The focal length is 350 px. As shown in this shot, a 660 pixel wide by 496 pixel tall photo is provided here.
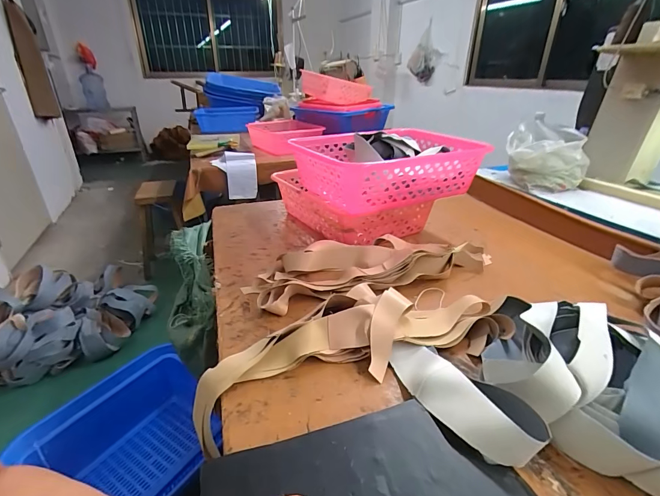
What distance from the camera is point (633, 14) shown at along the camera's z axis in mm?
845

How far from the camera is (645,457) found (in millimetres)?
347

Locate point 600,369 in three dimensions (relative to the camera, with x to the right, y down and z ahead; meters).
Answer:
(0.298, 0.134, 0.391)

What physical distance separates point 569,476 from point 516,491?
0.265 feet

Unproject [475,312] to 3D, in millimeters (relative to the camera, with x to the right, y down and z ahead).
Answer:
(245, 109, 599)

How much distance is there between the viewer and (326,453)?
1.251 ft

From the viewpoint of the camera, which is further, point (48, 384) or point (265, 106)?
point (265, 106)

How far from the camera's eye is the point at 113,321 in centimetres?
151.8

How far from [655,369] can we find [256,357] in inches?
18.98

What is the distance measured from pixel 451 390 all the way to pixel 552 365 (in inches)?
4.45

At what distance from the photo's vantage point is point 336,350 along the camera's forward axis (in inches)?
20.79

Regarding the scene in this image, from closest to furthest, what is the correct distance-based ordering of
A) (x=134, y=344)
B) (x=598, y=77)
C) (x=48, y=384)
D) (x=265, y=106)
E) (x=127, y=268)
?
(x=598, y=77) < (x=48, y=384) < (x=134, y=344) < (x=127, y=268) < (x=265, y=106)

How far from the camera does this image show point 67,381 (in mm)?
1320

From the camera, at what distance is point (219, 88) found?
87.66 inches

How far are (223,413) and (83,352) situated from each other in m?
1.265

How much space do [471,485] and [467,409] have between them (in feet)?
0.247

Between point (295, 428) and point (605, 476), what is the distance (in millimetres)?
341

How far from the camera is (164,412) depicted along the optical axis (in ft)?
3.929

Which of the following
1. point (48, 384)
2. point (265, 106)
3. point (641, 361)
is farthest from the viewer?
point (265, 106)

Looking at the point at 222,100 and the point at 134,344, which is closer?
the point at 134,344

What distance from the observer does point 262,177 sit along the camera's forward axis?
1593 millimetres

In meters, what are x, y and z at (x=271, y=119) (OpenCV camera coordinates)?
(-0.339, -0.739, 2.037)

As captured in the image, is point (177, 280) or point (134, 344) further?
point (177, 280)
